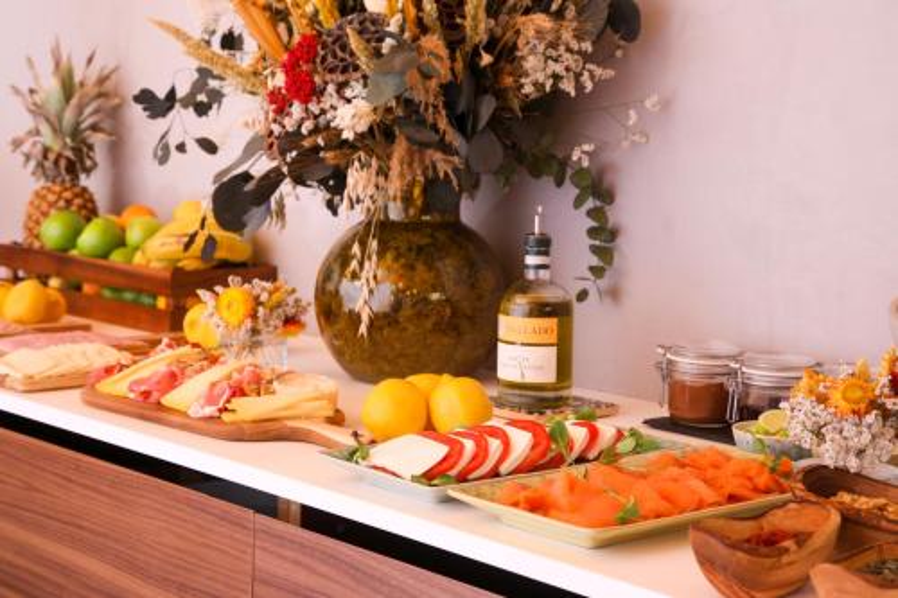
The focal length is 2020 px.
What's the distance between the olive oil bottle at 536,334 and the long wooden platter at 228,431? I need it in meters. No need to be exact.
roughly 0.4 m

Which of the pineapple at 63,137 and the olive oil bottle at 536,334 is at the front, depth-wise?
the olive oil bottle

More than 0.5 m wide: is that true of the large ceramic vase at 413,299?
no

